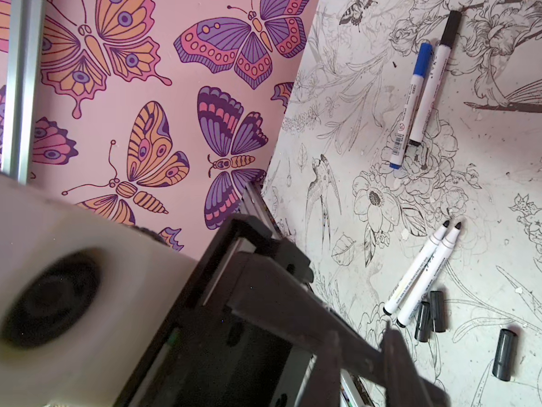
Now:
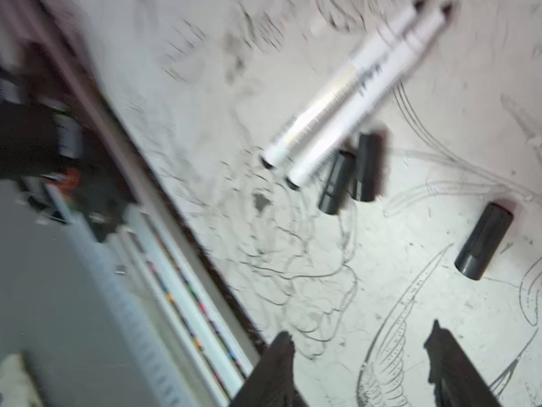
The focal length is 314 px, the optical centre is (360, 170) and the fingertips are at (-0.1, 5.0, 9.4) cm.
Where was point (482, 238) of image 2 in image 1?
[503, 353]
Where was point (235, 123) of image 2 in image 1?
[370, 288]
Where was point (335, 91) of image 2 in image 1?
[415, 269]
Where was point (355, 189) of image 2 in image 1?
[432, 324]
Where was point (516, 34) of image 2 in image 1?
[495, 234]
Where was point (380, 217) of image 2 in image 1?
[451, 343]
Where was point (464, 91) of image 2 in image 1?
[478, 264]
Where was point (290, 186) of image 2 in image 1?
[400, 325]
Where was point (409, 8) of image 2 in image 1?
[442, 226]
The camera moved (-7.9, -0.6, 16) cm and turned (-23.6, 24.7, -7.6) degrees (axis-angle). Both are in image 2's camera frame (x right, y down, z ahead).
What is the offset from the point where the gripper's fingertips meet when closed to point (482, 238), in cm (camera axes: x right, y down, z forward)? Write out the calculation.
Match in image 1: (503, 353)
Lens distortion: small
Corrected for the turn = (503, 353) rotated by (23.6, -24.7, 7.6) degrees = (337, 204)
Parallax in x = 337 - 482 = -145 px
Pixels from centre = 337 - 360 = -23 px
Depth = (focal length * move right - pixels from centre * move ahead) / parallax = (314 * (-7.9) - (-23) * 16) / (-145) = (-2480.6 - (-368)) / (-145) = -2112.6 / (-145) = 14.6 cm
Right of the camera ≈ 5.7 cm
Down from the camera ≈ 3.0 cm
From the fingertips = (right, down, depth) - fingertips = (5.7, 3.0, 14.6) - (-0.1, 5.0, 9.4) = (5.8, -2.0, 5.2) cm
Between the fingers? no
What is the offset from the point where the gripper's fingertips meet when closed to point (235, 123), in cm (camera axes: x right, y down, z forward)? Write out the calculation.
Match in image 1: (370, 288)
Lens distortion: small, but non-square pixels can throw off triangulation
Depth by eye ≈ 21.9 cm
Right of the camera ≈ -8.7 cm
Down from the camera ≈ -3.1 cm
From the fingertips = (right, down, depth) - fingertips = (-8.7, -3.1, 21.9) - (-0.1, 5.0, 9.4) = (-8.6, -8.1, 12.5) cm
Between the fingers? no
